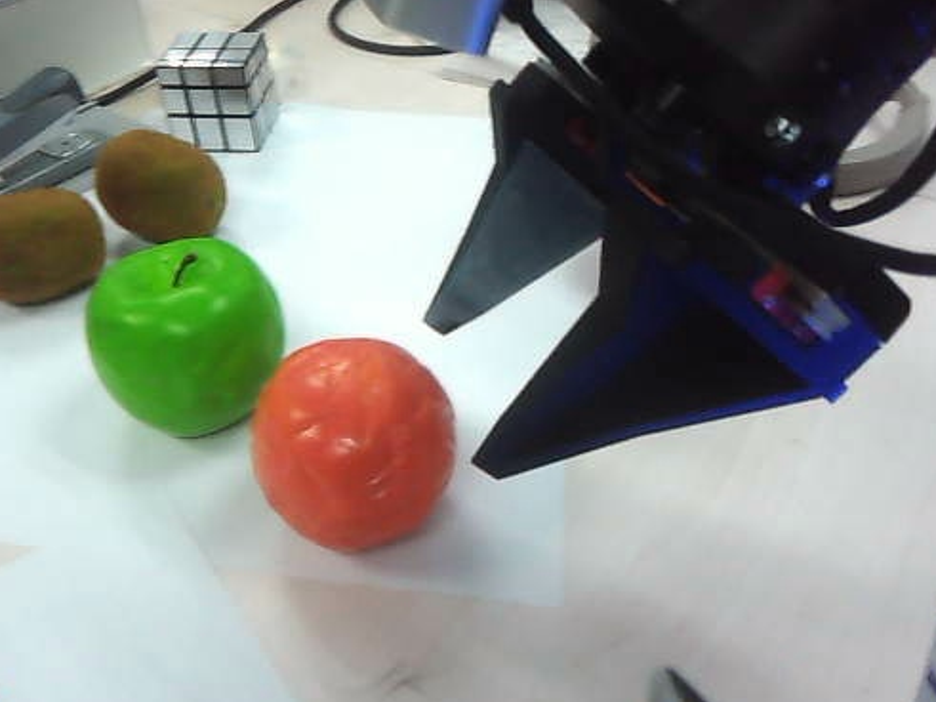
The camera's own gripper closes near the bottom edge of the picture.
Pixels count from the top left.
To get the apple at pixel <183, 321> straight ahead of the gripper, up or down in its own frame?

down

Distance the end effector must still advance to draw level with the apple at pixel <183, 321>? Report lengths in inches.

8.9

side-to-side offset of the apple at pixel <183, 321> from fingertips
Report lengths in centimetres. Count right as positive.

-7.5

